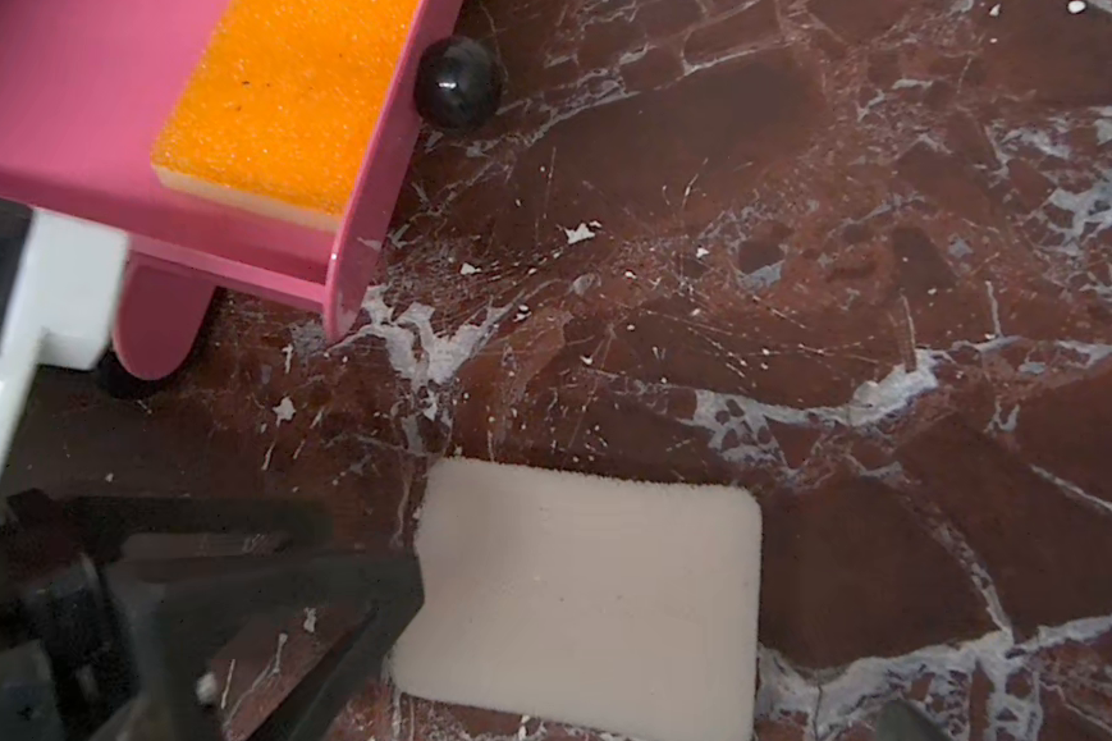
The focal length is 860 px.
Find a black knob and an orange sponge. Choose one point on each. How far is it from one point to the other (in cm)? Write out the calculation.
Black knob: at (457, 92), depth: about 28.0 cm
Orange sponge: at (270, 129), depth: about 27.7 cm
Difference across the image: about 6.1 cm
Depth difference = 28.0 - 27.7 = 0.3 cm
Total distance = sqrt(difference across the image^2 + depth difference^2) = sqrt(6.1^2 + 0.3^2) = 6.1 cm
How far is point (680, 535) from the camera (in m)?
0.270
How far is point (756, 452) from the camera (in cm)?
30.3
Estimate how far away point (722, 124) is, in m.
0.373
